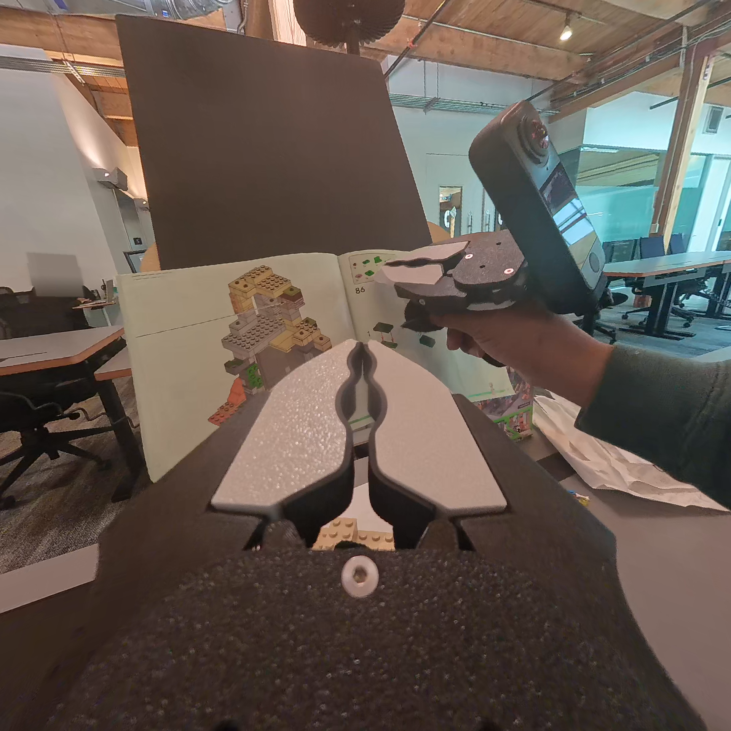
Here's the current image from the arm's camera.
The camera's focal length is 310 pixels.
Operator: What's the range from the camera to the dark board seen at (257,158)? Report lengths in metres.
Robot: 0.314
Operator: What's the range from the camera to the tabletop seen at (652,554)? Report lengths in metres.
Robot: 0.337
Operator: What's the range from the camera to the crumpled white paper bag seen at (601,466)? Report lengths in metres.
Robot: 0.424
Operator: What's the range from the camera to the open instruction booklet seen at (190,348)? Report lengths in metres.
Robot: 0.262
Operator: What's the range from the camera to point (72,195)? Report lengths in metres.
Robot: 3.260
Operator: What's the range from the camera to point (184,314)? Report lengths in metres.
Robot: 0.266
